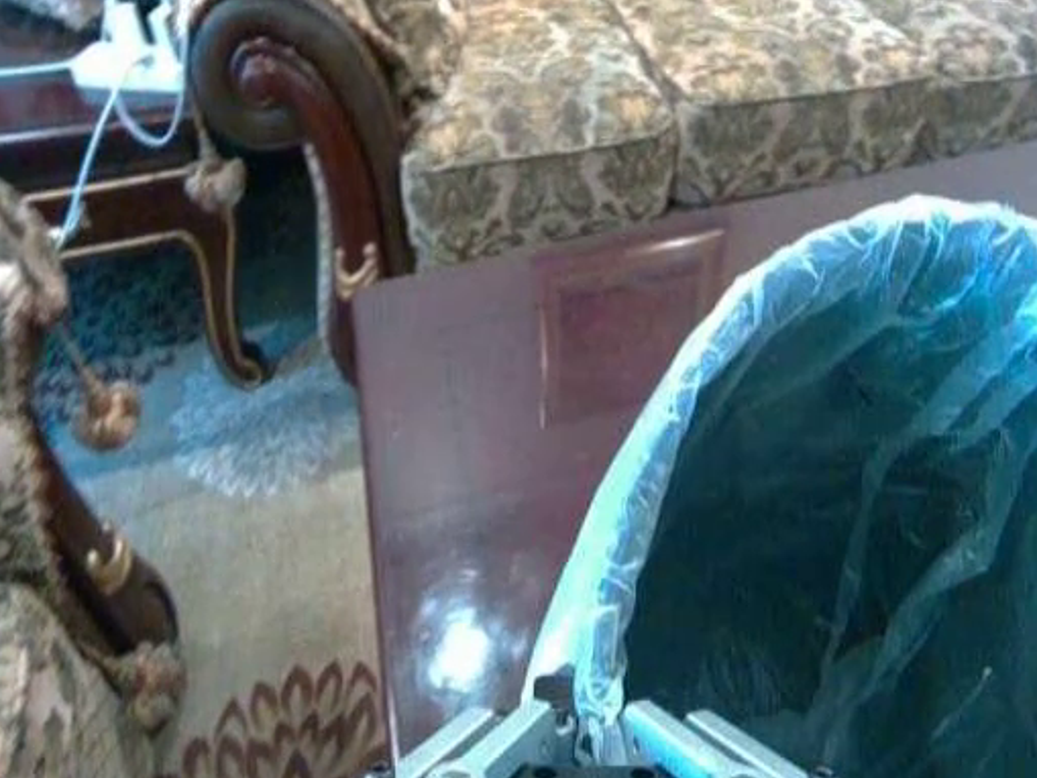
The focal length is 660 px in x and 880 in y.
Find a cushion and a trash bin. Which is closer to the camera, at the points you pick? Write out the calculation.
Cushion: pixel (547, 143), depth ≈ 119.9 cm
Trash bin: pixel (887, 526), depth ≈ 28.3 cm
Comparison: 28.3 < 119.9
Answer: trash bin
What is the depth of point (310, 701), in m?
1.091
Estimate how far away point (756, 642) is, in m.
0.300
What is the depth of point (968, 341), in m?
0.233
